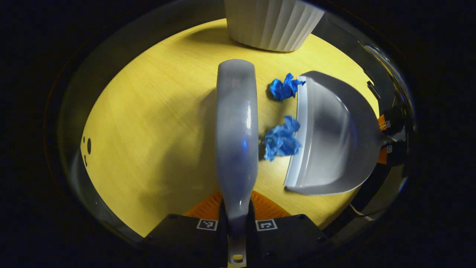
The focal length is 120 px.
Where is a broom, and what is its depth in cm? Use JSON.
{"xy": [237, 134], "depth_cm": 9.0}
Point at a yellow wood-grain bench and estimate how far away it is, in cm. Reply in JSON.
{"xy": [148, 130], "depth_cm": 14.0}
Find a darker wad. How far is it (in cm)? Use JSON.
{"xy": [284, 87], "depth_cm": 14.2}
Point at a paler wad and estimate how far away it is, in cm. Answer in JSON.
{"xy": [281, 139], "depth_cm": 12.5}
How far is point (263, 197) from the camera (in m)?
0.114
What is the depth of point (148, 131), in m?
0.139
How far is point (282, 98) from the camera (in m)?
0.154
